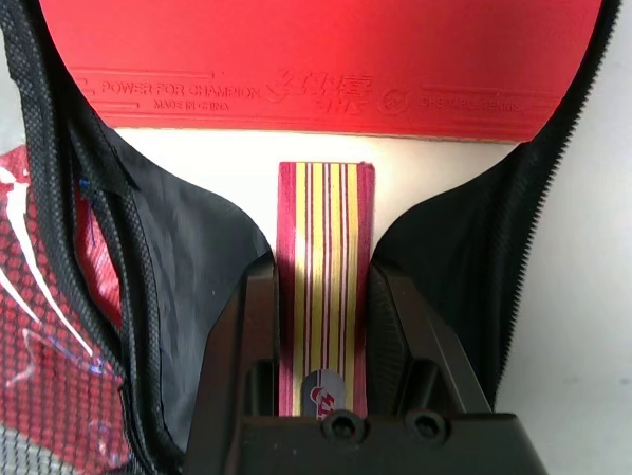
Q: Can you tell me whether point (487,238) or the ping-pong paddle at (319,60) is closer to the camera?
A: The ping-pong paddle at (319,60) is closer to the camera.
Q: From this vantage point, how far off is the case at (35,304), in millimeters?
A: Close to 159 millimeters.
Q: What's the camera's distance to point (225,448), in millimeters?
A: The camera is 65 millimeters from point (225,448).
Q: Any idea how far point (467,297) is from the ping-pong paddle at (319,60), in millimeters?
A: It's about 95 millimeters.
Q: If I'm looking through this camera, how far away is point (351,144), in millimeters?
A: Approximately 117 millimeters.
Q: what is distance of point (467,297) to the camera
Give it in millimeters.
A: Approximately 148 millimeters.
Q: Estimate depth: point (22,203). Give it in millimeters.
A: That's 149 millimeters.
